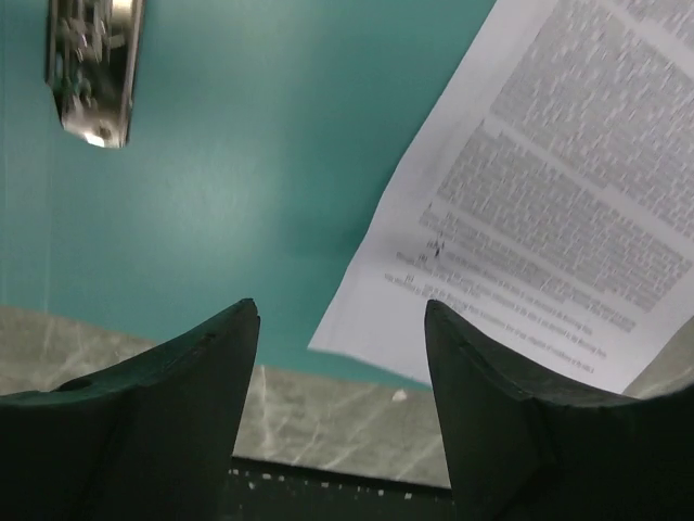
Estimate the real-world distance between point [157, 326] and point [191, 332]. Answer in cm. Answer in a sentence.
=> Measured in 3D, the distance from point [157, 326] to point [191, 332] is 14.8 centimetres.
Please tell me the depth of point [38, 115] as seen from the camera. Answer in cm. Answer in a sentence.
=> In camera coordinates, point [38, 115] has a depth of 19.4 centimetres.
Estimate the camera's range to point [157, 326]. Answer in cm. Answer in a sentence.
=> Point [157, 326] appears at a camera distance of 24.0 centimetres.
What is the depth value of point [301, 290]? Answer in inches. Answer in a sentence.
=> Point [301, 290] has a depth from the camera of 9.3 inches.
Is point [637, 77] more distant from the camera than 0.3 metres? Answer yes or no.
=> no
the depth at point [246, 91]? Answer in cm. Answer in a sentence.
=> The distance between the lens and point [246, 91] is 19.4 centimetres.
